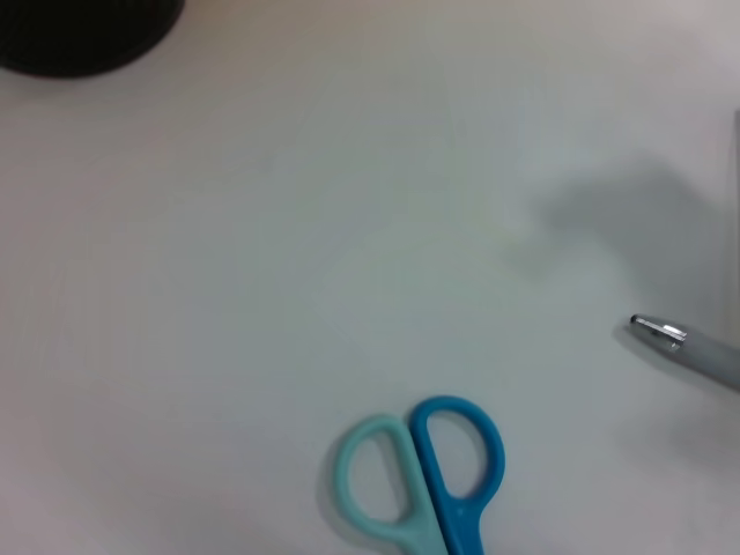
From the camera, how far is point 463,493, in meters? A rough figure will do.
Looks like 0.21 m.
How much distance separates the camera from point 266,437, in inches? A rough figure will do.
Point 266,437 sits about 8 in away.
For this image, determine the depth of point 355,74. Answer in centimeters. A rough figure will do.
Around 24 cm.
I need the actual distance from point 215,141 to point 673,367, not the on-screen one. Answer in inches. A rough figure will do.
The distance is about 7 in.
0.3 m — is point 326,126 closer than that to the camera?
Yes
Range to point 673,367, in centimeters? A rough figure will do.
24 cm.
